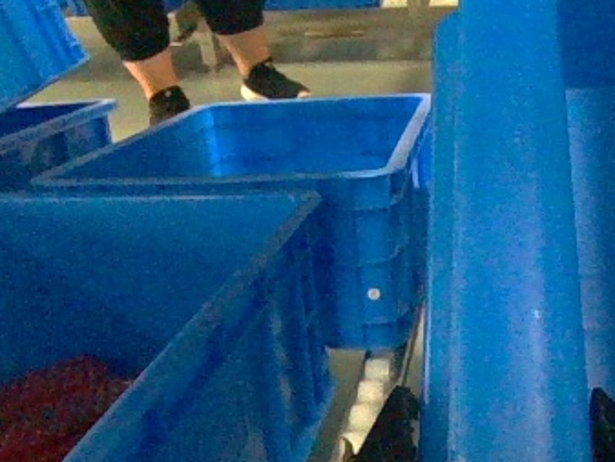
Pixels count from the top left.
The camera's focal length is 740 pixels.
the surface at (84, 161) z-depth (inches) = 30.4
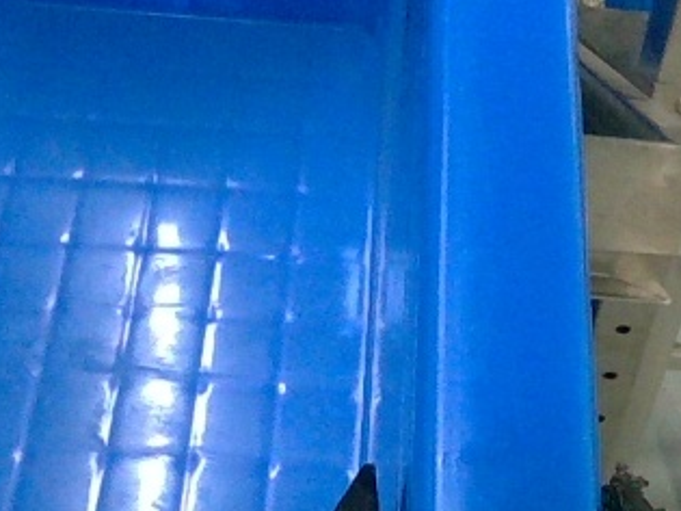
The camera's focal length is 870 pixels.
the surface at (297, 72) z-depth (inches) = 11.0
